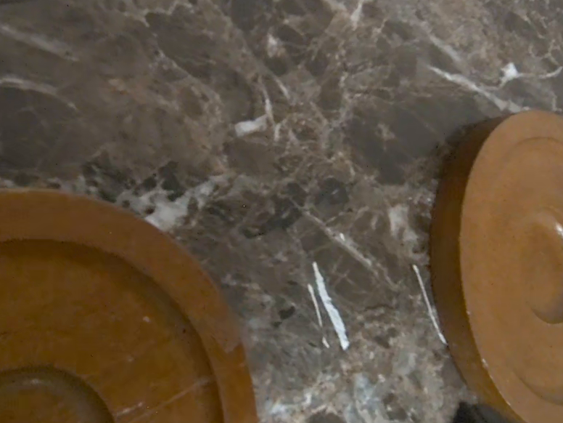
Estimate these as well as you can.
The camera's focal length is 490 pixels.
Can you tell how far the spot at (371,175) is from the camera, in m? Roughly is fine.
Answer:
0.17 m
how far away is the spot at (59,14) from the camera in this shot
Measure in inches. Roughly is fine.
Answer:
4 in
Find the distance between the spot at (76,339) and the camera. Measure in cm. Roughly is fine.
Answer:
10 cm
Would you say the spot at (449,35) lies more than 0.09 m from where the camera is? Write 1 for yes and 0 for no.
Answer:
1
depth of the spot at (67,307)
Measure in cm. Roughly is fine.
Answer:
10 cm
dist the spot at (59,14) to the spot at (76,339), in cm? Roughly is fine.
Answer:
7 cm
